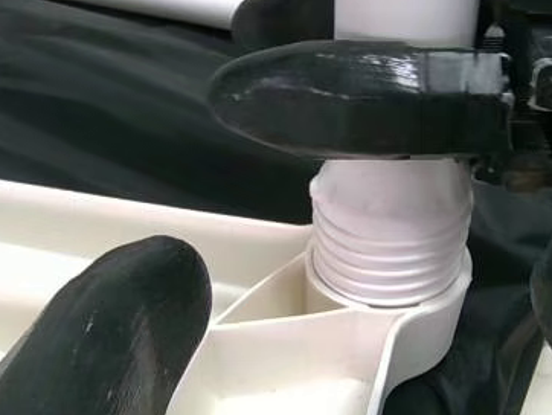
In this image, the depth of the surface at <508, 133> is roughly 0.137 m.
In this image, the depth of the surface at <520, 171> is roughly 0.147 m.
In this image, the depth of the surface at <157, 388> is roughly 0.084 m.
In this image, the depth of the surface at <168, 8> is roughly 0.451 m.
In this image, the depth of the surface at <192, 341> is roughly 0.099 m.
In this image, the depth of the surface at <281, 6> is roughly 0.183 m.
